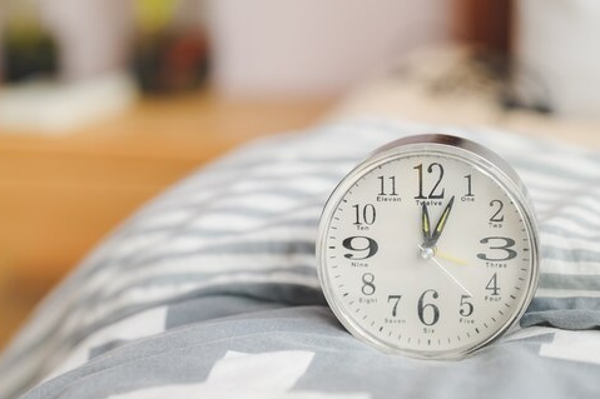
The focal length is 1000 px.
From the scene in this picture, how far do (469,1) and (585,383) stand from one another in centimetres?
131

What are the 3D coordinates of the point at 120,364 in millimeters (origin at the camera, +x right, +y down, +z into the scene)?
(-109, 101, 609)

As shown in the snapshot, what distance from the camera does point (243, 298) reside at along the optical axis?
2.41 ft

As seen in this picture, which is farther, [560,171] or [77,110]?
[77,110]

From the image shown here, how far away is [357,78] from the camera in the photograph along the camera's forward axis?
1.86 meters

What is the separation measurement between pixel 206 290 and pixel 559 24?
0.75 meters

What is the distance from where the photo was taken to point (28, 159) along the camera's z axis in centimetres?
153

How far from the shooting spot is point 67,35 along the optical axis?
1966 millimetres

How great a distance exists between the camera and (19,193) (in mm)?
1549

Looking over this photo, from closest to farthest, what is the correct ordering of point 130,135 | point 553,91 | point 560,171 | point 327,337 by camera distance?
point 327,337, point 560,171, point 553,91, point 130,135

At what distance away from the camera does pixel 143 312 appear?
0.73m

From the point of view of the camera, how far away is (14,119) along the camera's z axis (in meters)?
1.62

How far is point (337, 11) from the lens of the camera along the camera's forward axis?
1.83 m

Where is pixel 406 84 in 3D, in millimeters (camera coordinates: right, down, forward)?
(160, -173, 1506)

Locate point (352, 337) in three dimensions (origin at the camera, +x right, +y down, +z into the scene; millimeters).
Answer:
(34, 89, 649)

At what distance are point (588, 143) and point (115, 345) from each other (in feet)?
2.26

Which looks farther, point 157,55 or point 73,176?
point 157,55

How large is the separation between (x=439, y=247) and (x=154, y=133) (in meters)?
0.99

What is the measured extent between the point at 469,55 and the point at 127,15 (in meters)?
0.72

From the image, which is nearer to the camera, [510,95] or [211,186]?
[211,186]

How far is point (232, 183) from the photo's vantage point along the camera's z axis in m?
0.88

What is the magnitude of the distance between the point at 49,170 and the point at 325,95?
1.88 feet

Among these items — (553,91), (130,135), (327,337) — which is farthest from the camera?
(130,135)
